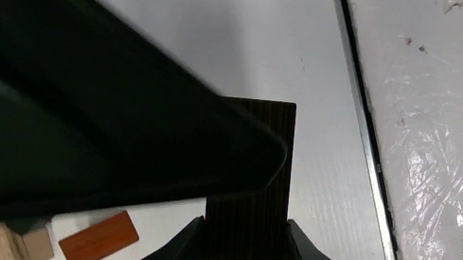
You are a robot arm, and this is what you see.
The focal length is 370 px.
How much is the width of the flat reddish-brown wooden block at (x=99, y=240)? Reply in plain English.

3.1 cm wide.

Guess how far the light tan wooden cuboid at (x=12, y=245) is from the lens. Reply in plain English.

I'd estimate 30.5 cm.

